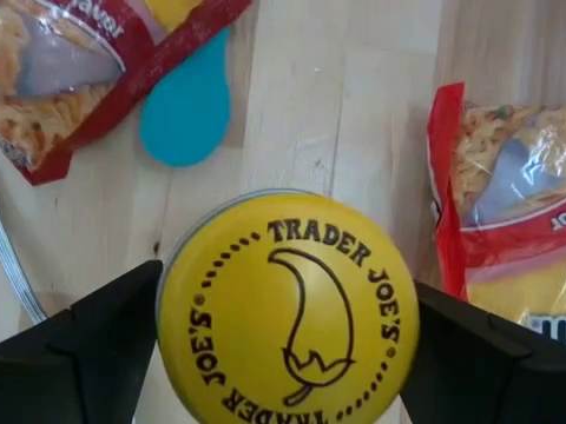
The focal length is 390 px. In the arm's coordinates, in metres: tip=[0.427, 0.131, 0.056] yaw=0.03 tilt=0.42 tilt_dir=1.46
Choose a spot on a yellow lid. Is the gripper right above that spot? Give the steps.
Yellow lid: pixel (289, 310)
Where the gripper would land: (267, 278)
Gap right in the picture ≈ -0.003 m
Gap up in the picture ≈ -0.001 m
Picture right, in the arm's axes = (cos(yaw), sin(yaw)) = (cos(0.03), sin(0.03)) = (1.000, 0.030)
Picture up, in the arm's axes = (-sin(yaw), cos(yaw)) = (-0.030, 1.000)
Move = gap right × picture right + gap up × picture up = -0.003 × (1.000, 0.030) + (-0.001) × (-0.030, 1.000) = (-0.003, -0.001) m
Target = tip + move = (0.427, 0.131) + (-0.003, -0.001) = (0.424, 0.130) m
Length of the move = √((-0.003)² + (-0.001)²) = 0.003 m
Lined up (within 0.02 m)? 0.003 < 0.02, so yes
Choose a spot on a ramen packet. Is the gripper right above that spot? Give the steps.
Ramen packet: pixel (66, 58)
Where the gripper would land: (267, 278)
Gap right in the picture ≈ -0.066 m
Gap up in the picture ≈ 0.072 m
Picture right, in the arm's axes = (cos(yaw), sin(yaw)) = (cos(0.03), sin(0.03)) = (1.000, 0.030)
Picture up, in the arm's axes = (-sin(yaw), cos(yaw)) = (-0.030, 1.000)
Move = gap right × picture right + gap up × picture up = -0.066 × (1.000, 0.030) + 0.072 × (-0.030, 1.000) = (-0.068, 0.070) m
Target = tip + move = (0.427, 0.131) + (-0.068, 0.070) = (0.359, 0.201) m
Length of the move = √((-0.068)² + 0.070²) = 0.098 m
Lined up (within 0.02 m)? 0.098 ≥ 0.02, so no
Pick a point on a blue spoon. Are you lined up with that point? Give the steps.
Blue spoon: pixel (186, 107)
Where the gripper would land: (267, 278)
Gap right in the picture ≈ -0.027 m
Gap up in the picture ≈ 0.066 m
Picture right, in the arm's axes = (cos(yaw), sin(yaw)) = (cos(0.03), sin(0.03)) = (1.000, 0.030)
Picture up, in the arm's axes = (-sin(yaw), cos(yaw)) = (-0.030, 1.000)
Move = gap right × picture right + gap up × picture up = -0.027 × (1.000, 0.030) + 0.066 × (-0.030, 1.000) = (-0.029, 0.065) m
Target = tip + move = (0.427, 0.131) + (-0.029, 0.065) = (0.398, 0.196) m
Length of the move = √((-0.029)² + 0.065²) = 0.071 m
Lined up (within 0.02 m)? 0.071 ≥ 0.02, so no
